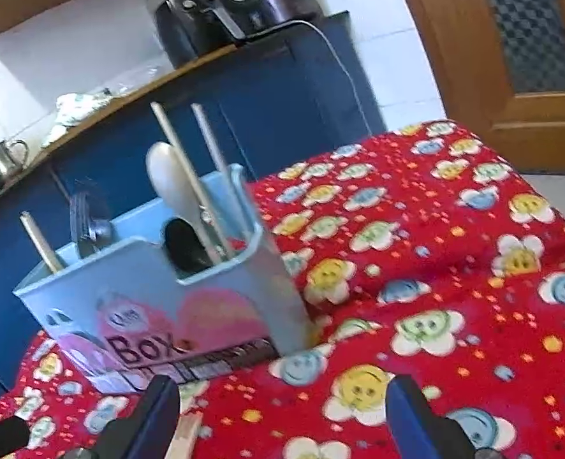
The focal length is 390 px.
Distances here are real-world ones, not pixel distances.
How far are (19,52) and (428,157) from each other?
1351mm

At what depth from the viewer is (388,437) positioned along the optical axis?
0.15m

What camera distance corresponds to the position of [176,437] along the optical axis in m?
0.20

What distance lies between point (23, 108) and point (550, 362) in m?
1.44

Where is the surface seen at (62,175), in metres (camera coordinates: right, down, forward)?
(-0.467, -0.128, 0.741)

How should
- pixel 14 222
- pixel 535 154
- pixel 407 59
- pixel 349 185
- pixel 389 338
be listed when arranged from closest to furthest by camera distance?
pixel 389 338 → pixel 349 185 → pixel 14 222 → pixel 535 154 → pixel 407 59

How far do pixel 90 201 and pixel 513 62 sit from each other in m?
1.41

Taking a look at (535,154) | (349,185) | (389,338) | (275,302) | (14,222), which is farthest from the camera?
(535,154)

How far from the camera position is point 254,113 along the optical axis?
1.12 m

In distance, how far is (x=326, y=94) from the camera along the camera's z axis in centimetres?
134.8

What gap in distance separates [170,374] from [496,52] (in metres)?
1.42

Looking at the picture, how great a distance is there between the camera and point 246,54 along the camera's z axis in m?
1.09

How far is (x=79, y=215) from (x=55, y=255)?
6.5 cm

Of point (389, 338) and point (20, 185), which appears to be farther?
point (20, 185)

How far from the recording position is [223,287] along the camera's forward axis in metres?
0.21

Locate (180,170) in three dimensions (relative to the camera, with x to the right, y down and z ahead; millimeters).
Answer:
(-66, -39, 246)

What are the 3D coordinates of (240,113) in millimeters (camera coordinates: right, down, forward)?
(-119, -335, 1083)

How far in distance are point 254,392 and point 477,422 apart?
127 millimetres

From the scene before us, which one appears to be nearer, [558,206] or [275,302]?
[275,302]

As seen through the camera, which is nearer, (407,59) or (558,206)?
(558,206)

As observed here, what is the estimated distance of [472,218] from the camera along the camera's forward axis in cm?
26.4

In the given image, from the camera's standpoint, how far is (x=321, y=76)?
1325 mm

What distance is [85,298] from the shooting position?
0.743 ft
